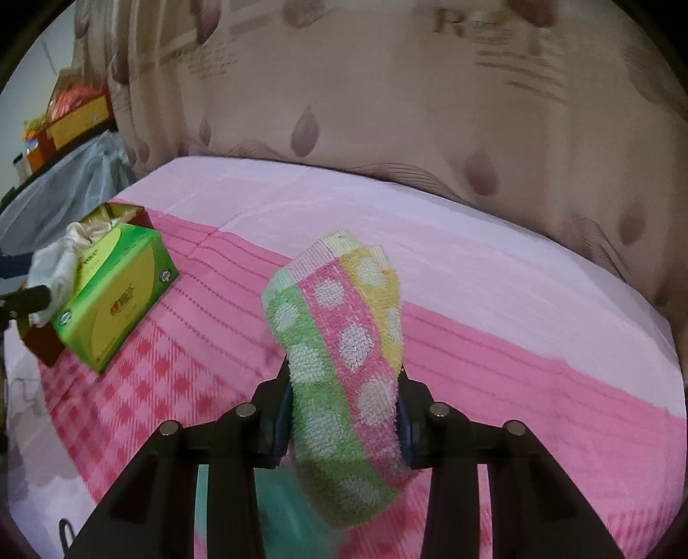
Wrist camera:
[request] Looking at this photo, would you say the spot at pixel (527, 275) is nearer to the camera than the spot at pixel (293, 74)? (Y/N)
[reply] Y
[request] What's the range from the camera to the spot at pixel (299, 169)? Round it.
[reply] About 40 centimeters
[request] camera to the spot at pixel (145, 190) distance pls
Round it.
[reply] About 41 centimeters
[request] Which has more distance from the camera: the spot at pixel (464, 99) or the spot at pixel (161, 199)?
[reply] The spot at pixel (161, 199)
[request] Guess how far the spot at pixel (289, 102) is from the lens. Round it.
[reply] About 34 centimeters
